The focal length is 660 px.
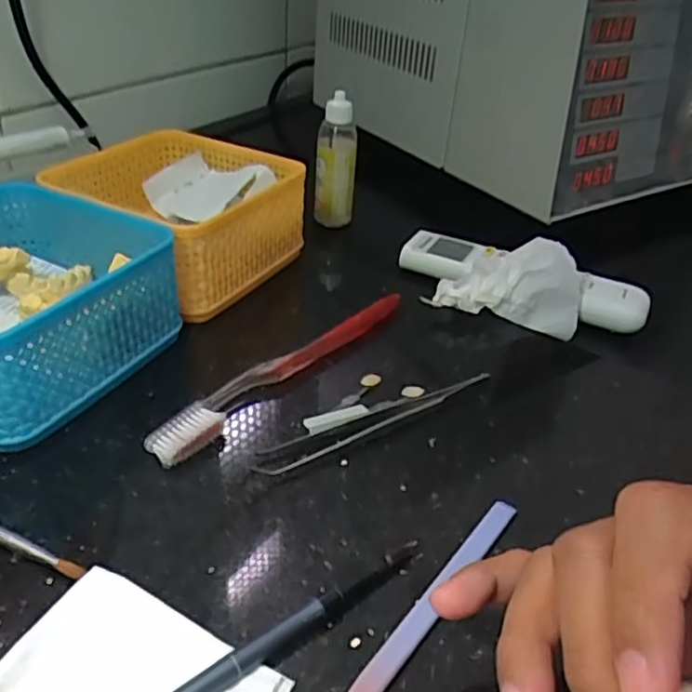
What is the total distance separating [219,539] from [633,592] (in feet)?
0.563

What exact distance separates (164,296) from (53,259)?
0.354 feet

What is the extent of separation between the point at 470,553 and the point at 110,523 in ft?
0.491

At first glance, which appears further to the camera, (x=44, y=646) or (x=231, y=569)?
(x=231, y=569)

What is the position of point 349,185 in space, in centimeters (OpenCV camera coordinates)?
(0.3, -13.3, 54.4)

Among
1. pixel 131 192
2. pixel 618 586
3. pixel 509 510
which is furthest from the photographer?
pixel 131 192

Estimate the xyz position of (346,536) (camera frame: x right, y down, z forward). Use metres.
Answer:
(0.000, 0.079, 0.275)

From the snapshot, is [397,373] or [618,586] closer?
[618,586]

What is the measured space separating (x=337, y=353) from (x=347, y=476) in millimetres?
93

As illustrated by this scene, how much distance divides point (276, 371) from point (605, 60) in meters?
0.367

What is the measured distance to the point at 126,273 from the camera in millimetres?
323

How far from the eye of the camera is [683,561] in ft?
0.483

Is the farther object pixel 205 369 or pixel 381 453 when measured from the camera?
pixel 205 369

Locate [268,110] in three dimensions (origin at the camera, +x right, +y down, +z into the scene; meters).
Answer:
(-0.096, -0.292, 0.816)

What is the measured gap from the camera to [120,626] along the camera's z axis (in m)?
0.231

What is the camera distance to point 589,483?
1.022 feet

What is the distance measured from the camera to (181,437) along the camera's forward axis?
303 millimetres

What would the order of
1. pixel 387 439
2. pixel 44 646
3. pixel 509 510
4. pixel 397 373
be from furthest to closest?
pixel 397 373 → pixel 387 439 → pixel 509 510 → pixel 44 646

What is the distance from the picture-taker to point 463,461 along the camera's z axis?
316 mm

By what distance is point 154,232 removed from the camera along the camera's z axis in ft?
1.184

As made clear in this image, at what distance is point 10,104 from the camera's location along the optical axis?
1.829 feet

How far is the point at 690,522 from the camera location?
0.151 meters

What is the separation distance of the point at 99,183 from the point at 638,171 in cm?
45.4
